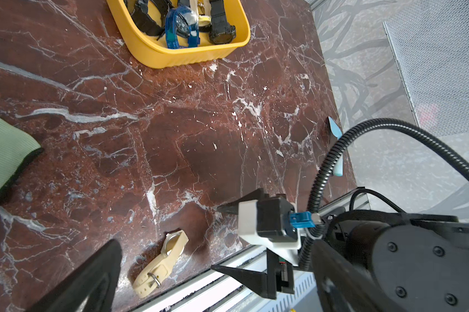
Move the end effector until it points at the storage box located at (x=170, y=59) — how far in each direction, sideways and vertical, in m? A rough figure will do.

0.07 metres left; 0.07 metres up

